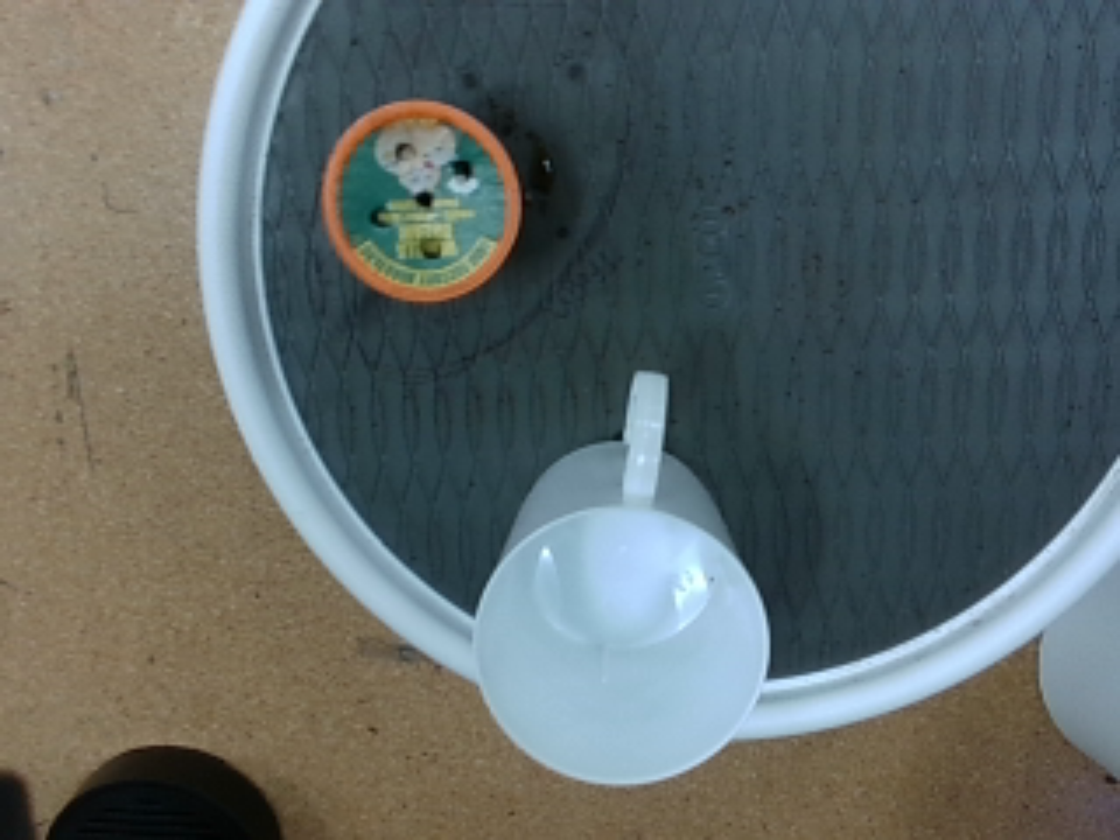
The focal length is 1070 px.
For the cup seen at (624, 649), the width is 69 mm.
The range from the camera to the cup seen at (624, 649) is 331 mm.
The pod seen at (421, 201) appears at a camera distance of 278 mm.
